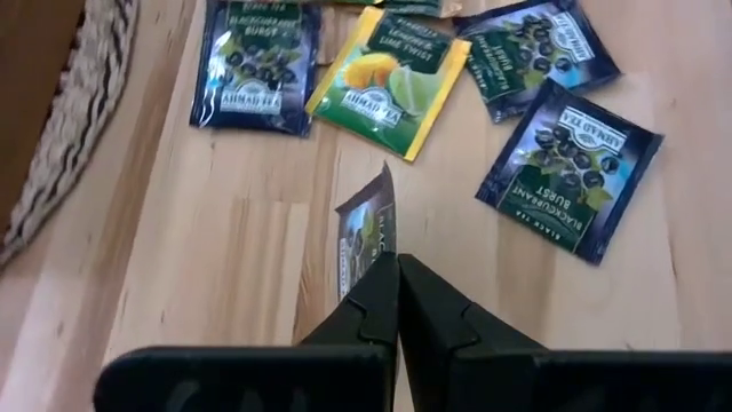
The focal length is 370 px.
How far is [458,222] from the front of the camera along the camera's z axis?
183 mm

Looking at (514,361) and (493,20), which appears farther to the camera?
(493,20)

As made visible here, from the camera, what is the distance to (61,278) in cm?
18.4

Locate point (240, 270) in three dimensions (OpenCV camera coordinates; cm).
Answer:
(-6.3, 3.0, 18.2)

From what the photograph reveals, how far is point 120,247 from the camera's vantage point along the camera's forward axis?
18.7 centimetres

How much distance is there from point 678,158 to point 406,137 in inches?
5.45

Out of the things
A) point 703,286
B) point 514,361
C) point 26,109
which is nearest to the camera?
point 514,361

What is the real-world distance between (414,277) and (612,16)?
0.22 metres

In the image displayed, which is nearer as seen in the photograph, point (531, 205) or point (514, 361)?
point (514, 361)

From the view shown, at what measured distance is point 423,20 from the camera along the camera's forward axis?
0.21 m

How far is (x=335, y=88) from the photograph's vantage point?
20.2cm

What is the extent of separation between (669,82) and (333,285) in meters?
0.21

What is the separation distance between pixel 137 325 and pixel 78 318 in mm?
31

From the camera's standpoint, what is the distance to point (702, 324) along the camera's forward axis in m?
0.17

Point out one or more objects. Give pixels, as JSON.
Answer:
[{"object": "dark tea sachet", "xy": [366, 234]}]

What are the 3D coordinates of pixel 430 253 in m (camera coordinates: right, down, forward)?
(0.030, 0.021, 0.180)

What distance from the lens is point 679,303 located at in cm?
16.9

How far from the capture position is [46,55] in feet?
0.66
